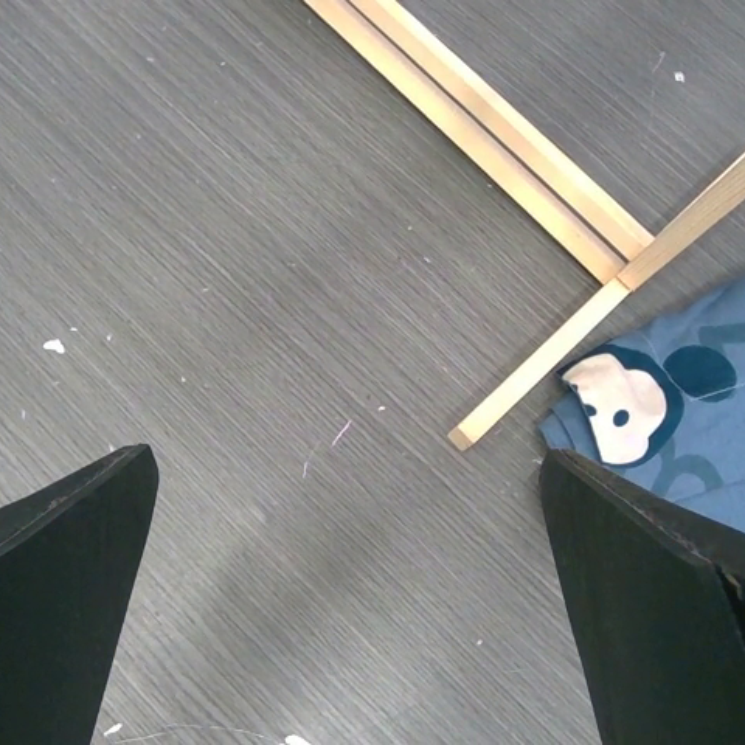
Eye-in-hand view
side shift to align with the blue cartoon-face garment seen at (632, 391) (centimetres)	right 14.1
